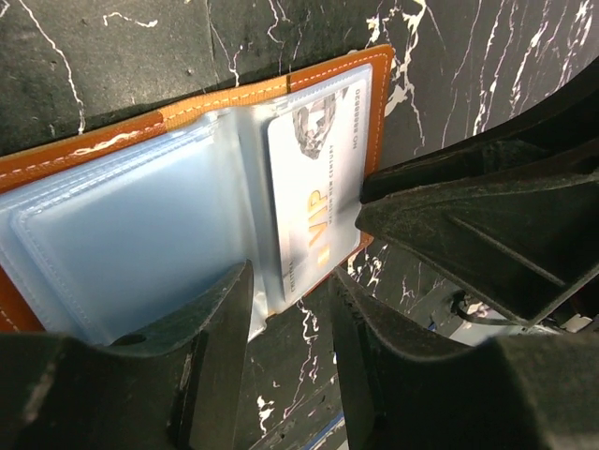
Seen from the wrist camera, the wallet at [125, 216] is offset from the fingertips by 1.7 inches to the left.
